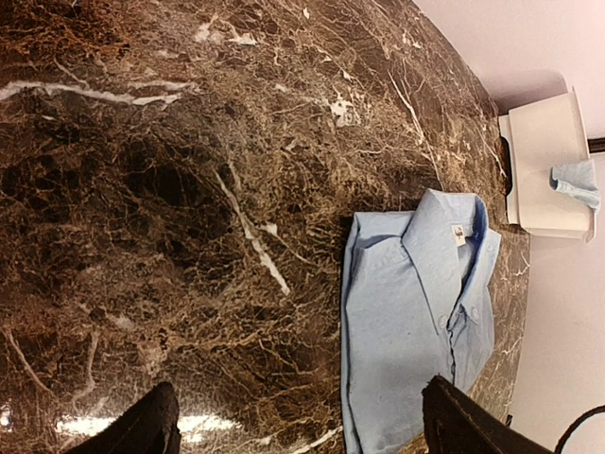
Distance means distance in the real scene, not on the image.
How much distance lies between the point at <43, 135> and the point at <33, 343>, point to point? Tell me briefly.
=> The distance is about 9.6 centimetres.
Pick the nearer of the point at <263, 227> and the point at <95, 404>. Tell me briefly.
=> The point at <95, 404> sits closer.
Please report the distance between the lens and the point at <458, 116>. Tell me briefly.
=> It's about 38.5 centimetres away.
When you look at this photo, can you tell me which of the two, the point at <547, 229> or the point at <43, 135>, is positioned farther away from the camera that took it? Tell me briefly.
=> Looks like the point at <547, 229>.
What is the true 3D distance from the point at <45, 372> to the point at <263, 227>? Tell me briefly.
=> Around 14.3 centimetres.
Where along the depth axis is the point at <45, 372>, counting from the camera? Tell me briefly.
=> Somewhere near 11.0 centimetres.
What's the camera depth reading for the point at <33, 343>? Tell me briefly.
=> Depth: 10.8 centimetres.
